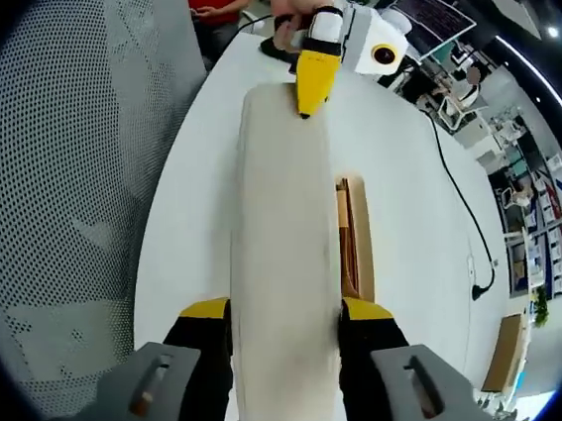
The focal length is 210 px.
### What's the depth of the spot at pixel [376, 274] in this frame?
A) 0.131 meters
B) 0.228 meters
B

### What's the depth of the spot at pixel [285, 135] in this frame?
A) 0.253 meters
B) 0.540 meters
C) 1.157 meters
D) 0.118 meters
D

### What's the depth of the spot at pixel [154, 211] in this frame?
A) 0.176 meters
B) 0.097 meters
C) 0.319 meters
A

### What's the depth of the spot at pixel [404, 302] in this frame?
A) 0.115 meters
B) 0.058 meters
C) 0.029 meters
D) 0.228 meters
D

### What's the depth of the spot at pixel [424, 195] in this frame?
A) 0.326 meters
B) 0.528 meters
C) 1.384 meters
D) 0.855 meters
A

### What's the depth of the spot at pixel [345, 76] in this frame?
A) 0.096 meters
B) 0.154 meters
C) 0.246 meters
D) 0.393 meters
D

